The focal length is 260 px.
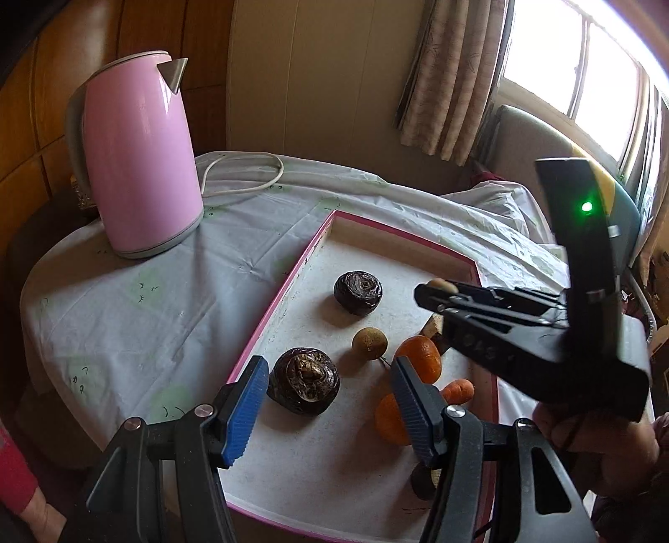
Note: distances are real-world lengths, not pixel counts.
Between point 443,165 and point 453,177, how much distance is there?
79 millimetres

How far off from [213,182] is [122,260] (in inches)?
8.43

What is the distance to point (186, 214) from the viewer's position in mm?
265

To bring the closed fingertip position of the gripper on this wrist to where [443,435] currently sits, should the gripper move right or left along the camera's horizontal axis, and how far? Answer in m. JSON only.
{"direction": "right", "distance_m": 0.038}

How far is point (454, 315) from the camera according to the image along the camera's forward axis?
0.116 m

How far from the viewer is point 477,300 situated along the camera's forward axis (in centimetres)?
17.1

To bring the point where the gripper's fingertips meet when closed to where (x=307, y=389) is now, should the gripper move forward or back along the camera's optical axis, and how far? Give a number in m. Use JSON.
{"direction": "forward", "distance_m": 0.021}

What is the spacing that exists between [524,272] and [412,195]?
0.787ft

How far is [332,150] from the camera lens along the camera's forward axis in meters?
1.246

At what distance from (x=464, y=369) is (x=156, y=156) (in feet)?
1.216

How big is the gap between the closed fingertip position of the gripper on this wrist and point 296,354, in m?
0.040

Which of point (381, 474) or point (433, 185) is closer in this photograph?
point (381, 474)

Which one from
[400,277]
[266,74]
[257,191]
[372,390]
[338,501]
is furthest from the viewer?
[266,74]

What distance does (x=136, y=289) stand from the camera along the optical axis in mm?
217

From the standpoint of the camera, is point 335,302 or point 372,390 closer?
point 372,390

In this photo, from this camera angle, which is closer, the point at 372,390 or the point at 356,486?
the point at 356,486

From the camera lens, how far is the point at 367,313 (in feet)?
0.739

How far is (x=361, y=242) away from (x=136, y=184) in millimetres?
266

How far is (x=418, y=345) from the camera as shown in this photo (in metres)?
0.173

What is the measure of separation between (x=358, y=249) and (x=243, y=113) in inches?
59.16

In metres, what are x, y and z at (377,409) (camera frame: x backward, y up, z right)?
(-0.153, -0.077, 0.032)

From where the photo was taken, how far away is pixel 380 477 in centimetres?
13.6

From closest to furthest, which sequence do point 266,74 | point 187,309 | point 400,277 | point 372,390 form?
point 372,390 < point 187,309 < point 400,277 < point 266,74

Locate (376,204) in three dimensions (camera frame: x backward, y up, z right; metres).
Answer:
(-0.382, 0.136, 0.074)

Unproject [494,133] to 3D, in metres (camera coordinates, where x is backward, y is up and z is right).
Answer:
(-0.793, 0.695, 0.725)

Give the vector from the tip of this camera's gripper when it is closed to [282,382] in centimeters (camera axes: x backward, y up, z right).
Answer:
(-2.1, -2.2, -2.9)

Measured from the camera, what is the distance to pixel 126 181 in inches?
7.36
